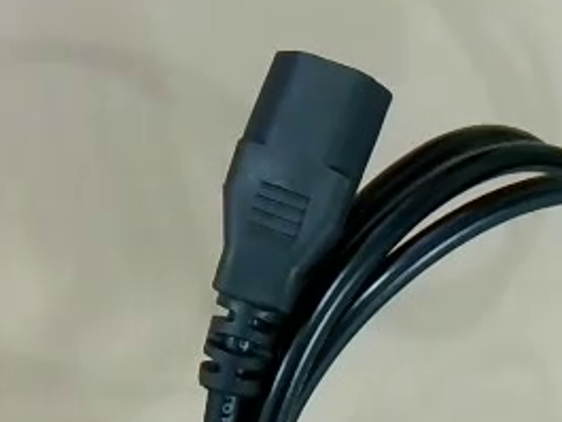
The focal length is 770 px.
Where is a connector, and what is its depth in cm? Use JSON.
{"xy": [308, 143], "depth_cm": 13.1}
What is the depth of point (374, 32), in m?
0.307
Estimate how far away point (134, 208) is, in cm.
32.3
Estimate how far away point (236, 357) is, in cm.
14.0
